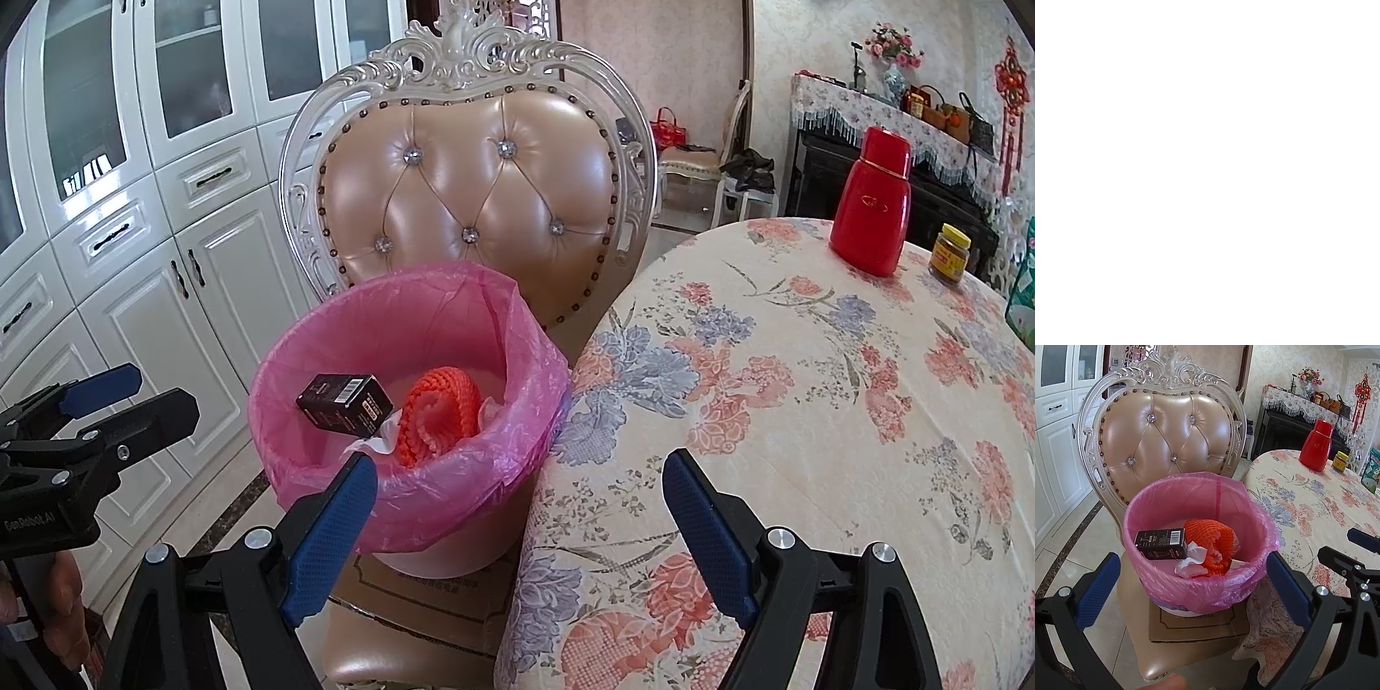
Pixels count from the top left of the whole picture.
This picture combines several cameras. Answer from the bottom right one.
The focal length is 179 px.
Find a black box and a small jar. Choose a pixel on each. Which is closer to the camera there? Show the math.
Black box: at (1162, 543), depth ≈ 27.9 cm
Small jar: at (1340, 461), depth ≈ 72.2 cm
Depths: 27.9 < 72.2
Closer: black box
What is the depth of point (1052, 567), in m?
0.888
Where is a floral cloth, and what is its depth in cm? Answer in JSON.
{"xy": [1324, 516], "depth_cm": 39.6}
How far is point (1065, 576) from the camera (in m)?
0.865
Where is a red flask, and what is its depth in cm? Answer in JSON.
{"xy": [1317, 446], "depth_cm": 61.5}
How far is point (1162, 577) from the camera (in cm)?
19.7
